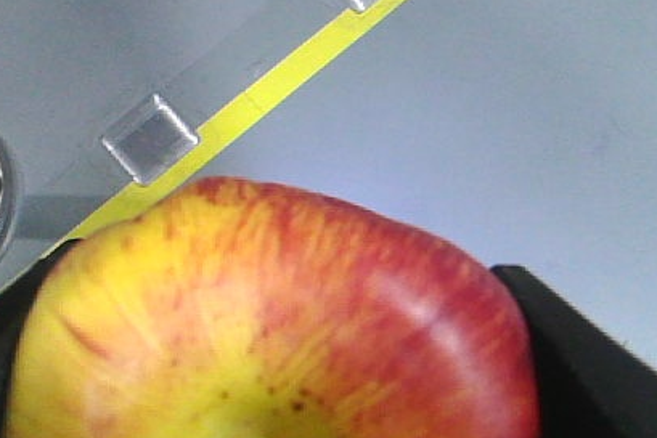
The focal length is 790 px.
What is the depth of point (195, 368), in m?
0.094
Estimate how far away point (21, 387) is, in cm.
9.5
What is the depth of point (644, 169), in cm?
114.2
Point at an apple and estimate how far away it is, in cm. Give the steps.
Pixel: (251, 356)
Endpoints: (16, 355), (529, 355)
Apparent size = 529 - 16 = 513 px
Actual size ≈ 6.3 cm
Depth = focal length × actual size / apparent size = 790 × 6.3 / 513 = 9.7 cm
